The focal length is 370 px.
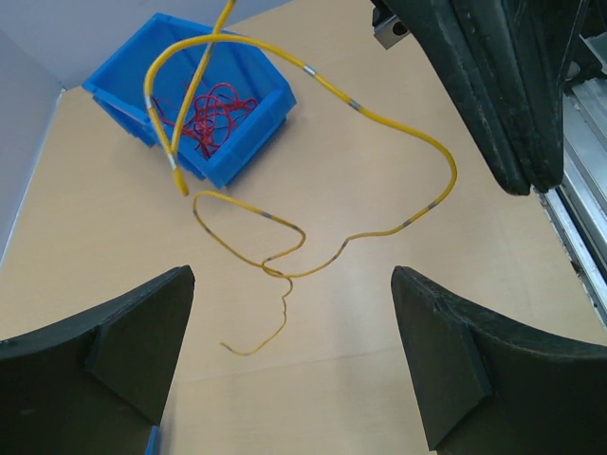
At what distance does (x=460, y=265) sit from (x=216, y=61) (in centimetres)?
40.0

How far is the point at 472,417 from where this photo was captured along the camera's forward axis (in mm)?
79

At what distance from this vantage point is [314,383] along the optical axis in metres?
0.33

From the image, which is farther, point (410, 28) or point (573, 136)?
point (573, 136)

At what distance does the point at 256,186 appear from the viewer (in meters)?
0.46

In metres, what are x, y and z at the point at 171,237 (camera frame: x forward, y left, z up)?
(0.469, 0.171, -0.006)

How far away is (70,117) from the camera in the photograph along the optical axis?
691 millimetres

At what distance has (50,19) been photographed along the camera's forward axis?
0.65 m

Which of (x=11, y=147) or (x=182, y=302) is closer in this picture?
(x=182, y=302)

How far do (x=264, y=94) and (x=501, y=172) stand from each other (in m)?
0.44

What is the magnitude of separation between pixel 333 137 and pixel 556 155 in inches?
15.37

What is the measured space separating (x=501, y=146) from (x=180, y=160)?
418 mm

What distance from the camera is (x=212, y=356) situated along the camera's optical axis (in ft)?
1.23

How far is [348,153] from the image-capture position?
0.44 meters

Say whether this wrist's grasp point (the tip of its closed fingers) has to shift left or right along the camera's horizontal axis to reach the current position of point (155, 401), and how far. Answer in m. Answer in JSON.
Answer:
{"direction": "left", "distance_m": 0.040}

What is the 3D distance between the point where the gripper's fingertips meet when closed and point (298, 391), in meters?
0.22

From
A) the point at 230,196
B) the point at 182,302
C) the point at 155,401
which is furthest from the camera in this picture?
the point at 230,196

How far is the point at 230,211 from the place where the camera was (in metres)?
0.46

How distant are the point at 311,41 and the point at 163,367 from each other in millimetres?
563

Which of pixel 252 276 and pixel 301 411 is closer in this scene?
pixel 301 411

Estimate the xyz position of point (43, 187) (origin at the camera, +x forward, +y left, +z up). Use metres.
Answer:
(0.611, 0.438, 0.076)

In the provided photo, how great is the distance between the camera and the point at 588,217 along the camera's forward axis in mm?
324

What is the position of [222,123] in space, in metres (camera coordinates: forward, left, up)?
(0.535, 0.121, 0.158)

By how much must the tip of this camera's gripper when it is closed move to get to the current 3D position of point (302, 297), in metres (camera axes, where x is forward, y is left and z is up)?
(0.226, -0.002, -0.049)

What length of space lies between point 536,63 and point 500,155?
2.1 cm

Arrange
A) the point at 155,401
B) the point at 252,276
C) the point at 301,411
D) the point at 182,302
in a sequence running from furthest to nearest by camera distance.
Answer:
1. the point at 252,276
2. the point at 301,411
3. the point at 182,302
4. the point at 155,401

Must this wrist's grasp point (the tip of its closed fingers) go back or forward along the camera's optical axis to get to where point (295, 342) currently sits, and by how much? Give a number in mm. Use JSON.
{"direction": "forward", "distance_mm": 206}
